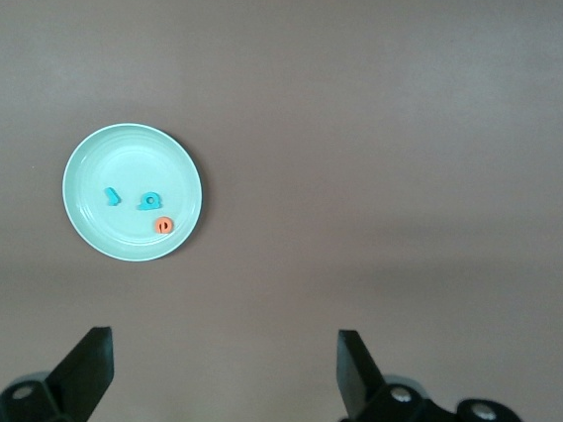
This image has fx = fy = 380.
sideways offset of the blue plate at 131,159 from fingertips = 6.4 in left.
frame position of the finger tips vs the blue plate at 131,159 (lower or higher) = Lower.
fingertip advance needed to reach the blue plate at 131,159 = 15.9 in.
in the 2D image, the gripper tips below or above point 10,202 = Below.
